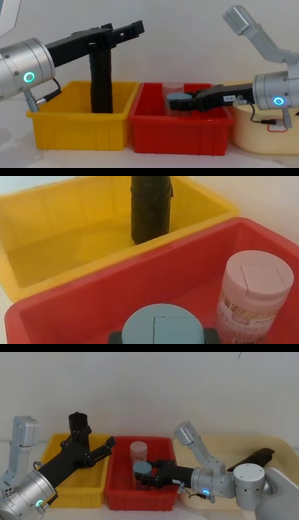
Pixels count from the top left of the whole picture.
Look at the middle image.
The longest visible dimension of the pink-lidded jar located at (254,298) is 82 millimetres.
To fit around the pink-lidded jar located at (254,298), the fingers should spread 45 millimetres.
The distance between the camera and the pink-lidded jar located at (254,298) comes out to 196 millimetres.
